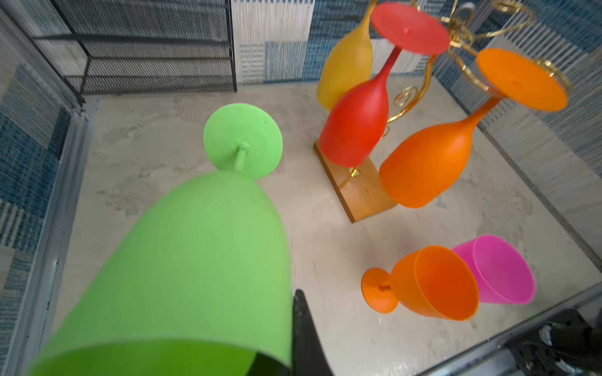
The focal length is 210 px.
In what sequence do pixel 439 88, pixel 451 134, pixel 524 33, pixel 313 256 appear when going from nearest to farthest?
1. pixel 451 134
2. pixel 313 256
3. pixel 524 33
4. pixel 439 88

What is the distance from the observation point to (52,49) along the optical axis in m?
0.468

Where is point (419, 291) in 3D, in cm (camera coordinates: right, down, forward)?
(16.1, 12.6, 25.8)

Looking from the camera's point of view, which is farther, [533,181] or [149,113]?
[533,181]

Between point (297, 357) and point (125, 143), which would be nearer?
point (297, 357)

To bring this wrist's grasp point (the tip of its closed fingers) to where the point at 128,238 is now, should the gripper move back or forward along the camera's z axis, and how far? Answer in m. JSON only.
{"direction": "back", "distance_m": 0.025}

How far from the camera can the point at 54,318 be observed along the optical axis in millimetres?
328

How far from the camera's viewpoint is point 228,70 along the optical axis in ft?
1.890

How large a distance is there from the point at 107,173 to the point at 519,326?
0.887 m

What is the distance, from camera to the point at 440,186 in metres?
0.261

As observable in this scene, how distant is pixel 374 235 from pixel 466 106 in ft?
2.210

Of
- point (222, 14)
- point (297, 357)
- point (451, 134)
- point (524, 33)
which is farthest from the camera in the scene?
point (524, 33)

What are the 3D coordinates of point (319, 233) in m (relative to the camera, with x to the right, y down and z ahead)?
(0.065, 0.103, 0.449)

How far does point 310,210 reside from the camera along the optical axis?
472mm

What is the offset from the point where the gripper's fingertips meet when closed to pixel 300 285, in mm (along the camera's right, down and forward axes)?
(23, 131, 301)

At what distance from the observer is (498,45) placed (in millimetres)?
659

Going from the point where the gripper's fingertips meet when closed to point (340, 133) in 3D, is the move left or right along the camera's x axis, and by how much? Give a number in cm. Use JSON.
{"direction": "right", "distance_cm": 7.0}

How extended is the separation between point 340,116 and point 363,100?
34 mm

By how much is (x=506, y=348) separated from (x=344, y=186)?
1.345 feet

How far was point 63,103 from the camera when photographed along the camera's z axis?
534 millimetres

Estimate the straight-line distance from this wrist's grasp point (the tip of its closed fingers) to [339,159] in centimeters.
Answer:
24.2

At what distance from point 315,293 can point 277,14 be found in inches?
24.61

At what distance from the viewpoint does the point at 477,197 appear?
21.94 inches

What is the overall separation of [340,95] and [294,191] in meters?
0.222

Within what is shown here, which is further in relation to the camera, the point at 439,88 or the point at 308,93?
the point at 439,88

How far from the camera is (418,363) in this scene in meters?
0.362

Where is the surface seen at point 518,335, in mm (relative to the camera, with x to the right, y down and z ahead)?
(445, 278, 408)
